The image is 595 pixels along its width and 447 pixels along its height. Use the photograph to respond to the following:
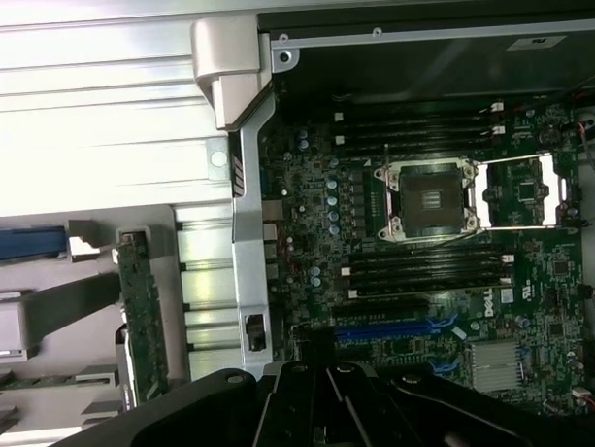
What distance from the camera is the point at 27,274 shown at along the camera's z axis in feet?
1.17

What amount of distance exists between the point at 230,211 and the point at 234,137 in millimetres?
158

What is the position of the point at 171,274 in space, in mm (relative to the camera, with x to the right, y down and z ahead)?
(-122, 49, 365)

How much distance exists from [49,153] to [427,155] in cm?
36.1

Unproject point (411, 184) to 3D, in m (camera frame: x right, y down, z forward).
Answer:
(0.104, -0.036, 0.353)

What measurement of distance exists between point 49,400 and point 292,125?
35.2 centimetres

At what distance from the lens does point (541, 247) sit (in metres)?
0.36

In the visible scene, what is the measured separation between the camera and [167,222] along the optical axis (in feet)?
1.19

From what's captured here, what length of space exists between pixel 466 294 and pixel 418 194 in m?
0.10

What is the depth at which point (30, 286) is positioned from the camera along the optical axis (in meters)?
0.36

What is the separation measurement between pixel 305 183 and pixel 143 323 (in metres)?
0.18

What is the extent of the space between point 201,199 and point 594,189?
0.38m

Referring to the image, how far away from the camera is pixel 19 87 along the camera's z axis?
363mm

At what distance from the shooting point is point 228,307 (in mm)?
370

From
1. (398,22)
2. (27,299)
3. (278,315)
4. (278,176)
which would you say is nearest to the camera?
(398,22)

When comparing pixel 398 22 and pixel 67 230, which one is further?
pixel 67 230

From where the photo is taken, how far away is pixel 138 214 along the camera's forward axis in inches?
14.29

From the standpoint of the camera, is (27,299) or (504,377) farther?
(504,377)

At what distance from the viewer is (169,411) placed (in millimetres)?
84

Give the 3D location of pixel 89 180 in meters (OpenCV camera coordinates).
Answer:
(-0.201, -0.042, 0.366)

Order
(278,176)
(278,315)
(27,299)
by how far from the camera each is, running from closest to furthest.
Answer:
1. (27,299)
2. (278,315)
3. (278,176)

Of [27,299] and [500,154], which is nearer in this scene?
[27,299]

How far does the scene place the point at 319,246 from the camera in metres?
0.35
